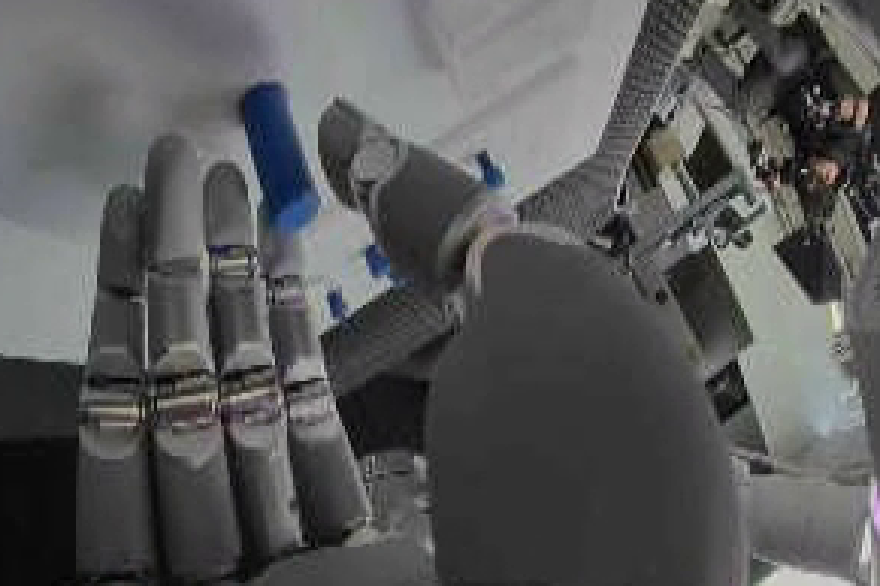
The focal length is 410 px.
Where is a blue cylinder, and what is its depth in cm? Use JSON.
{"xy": [282, 167], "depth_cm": 11.3}
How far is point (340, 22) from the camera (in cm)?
12.7
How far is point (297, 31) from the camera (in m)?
0.122
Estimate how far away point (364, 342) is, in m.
0.525
